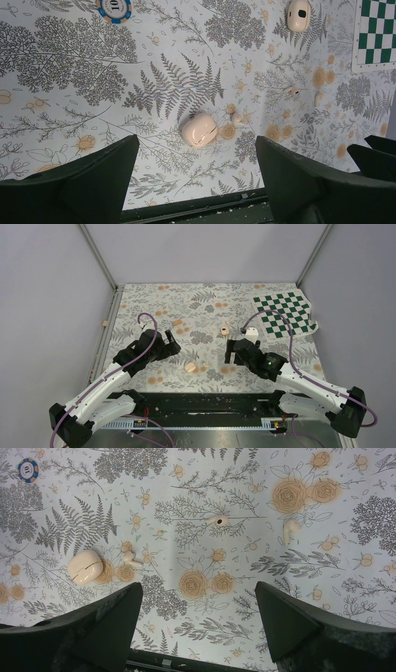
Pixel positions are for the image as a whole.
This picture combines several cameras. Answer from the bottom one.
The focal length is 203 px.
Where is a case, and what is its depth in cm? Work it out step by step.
Location: (85, 566)
Edge pixels: (70, 577), (99, 557)
Apparent span = sqrt((99 - 70)^2 + (577 - 557)^2) = 35 px
Physical span ≈ 5.2 cm
Distance from the camera = focal length * physical span / apparent span = 203 * 5.2 / 35 = 30.2 cm
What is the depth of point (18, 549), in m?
0.347
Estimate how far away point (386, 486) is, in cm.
23.3
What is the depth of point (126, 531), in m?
0.303
